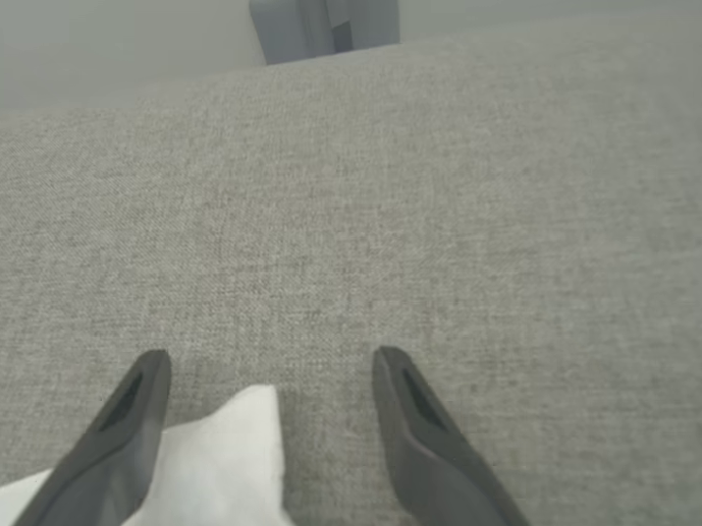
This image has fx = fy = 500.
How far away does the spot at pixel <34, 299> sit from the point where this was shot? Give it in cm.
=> 13.7
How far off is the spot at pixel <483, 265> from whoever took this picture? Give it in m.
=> 0.133
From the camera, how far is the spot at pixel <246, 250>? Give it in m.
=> 0.138
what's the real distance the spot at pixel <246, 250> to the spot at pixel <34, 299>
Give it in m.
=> 0.066
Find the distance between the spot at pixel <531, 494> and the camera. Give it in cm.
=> 10.1
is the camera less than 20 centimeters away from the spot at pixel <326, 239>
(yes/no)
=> yes
